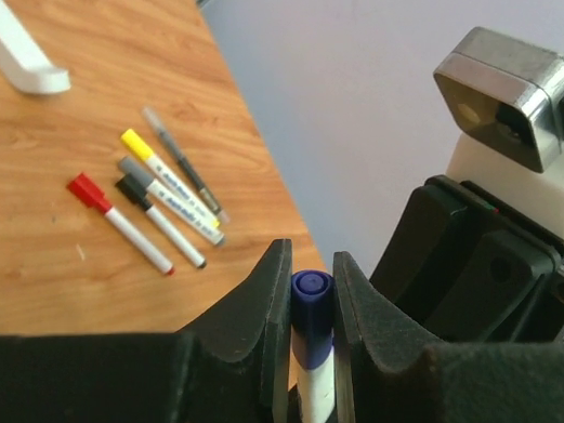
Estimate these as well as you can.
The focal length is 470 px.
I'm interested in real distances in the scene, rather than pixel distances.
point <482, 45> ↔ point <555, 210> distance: 63 millimetres
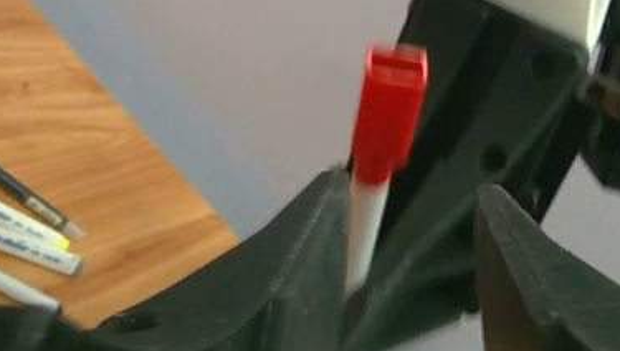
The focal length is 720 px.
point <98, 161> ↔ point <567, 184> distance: 422 millimetres
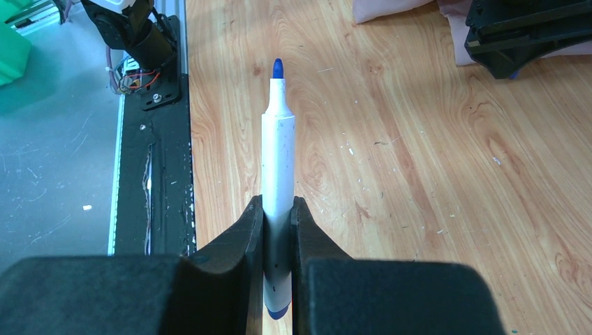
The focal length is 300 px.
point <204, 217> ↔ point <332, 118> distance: 204 millimetres
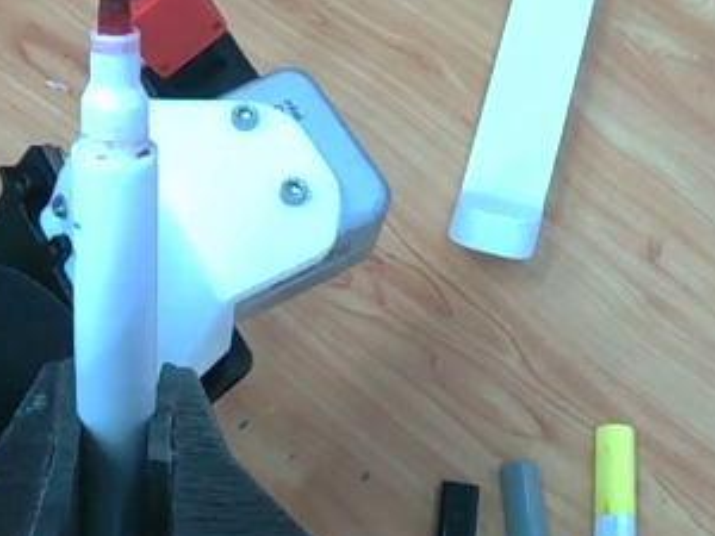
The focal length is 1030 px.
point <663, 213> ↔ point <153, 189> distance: 326 millimetres
